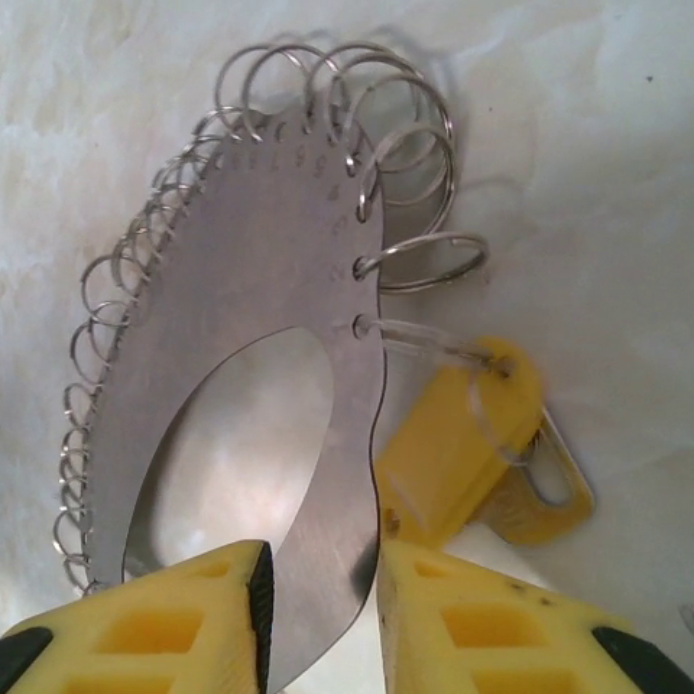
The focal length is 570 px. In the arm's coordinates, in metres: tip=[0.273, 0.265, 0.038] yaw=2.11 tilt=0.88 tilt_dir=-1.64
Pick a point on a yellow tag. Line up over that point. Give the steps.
Yellow tag: pixel (440, 466)
Spot straight below the gripper: (340, 561)
Error right in the picture ≈ 0.007 m
Error up in the picture ≈ 0.013 m
Picture right, in the arm's axes = (cos(yaw), sin(yaw)) = (cos(2.11), sin(2.11)) = (-0.513, 0.858)
Picture up, in the arm's axes = (-sin(yaw), cos(yaw)) = (-0.858, -0.513)
Move = error right * picture right + error up * picture up = 0.007 * (-0.513, 0.858) + 0.013 * (-0.858, -0.513) = (-0.015, -0.001) m
Goal = tip + move = (0.273, 0.265) + (-0.015, -0.001) = (0.258, 0.264) m
Distance to move = sqrt((-0.015)^2 + (-0.001)^2) = 0.015 m
Lined up before the move (within 0.02 m)? 0.015 < 0.02, so yes
